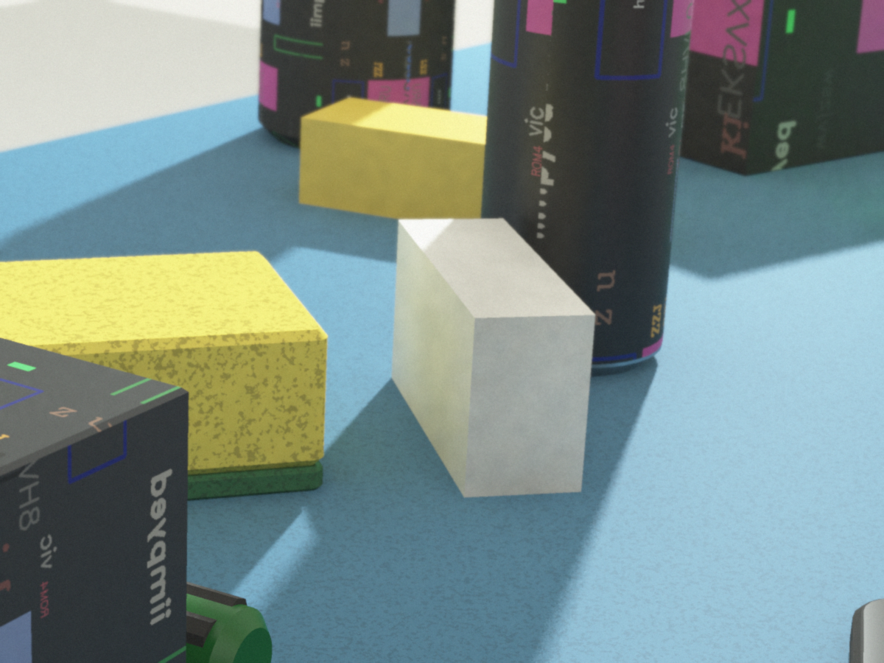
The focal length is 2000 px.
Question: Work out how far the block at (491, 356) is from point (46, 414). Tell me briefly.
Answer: Around 17.5 cm, point to point.

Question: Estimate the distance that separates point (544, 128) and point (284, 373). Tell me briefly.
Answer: My estimate is 11.3 cm.

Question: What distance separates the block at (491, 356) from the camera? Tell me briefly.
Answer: 45.2 cm, roughly.

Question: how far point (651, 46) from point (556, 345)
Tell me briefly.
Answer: Around 10.1 cm, point to point.

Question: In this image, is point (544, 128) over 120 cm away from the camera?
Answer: No.

